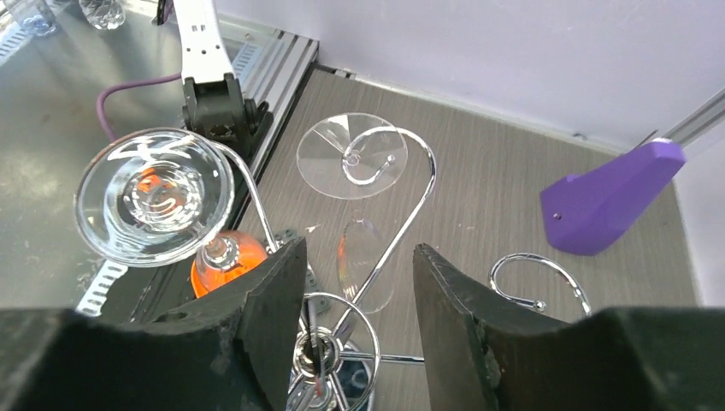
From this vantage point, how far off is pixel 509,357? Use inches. 2.1 in
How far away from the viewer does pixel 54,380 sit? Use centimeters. 3.4 cm
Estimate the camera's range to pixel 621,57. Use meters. 0.618 m
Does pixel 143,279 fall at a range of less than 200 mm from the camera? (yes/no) no
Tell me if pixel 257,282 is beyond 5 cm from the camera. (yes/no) yes
